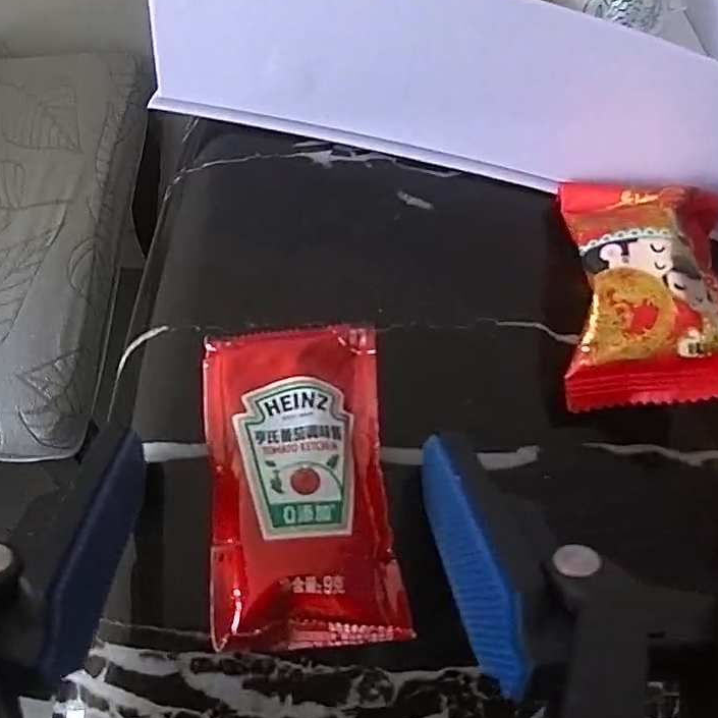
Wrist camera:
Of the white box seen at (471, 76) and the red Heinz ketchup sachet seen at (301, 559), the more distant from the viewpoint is the white box.
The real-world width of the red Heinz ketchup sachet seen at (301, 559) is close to 3 cm.
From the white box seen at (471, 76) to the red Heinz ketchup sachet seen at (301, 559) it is 12 cm.
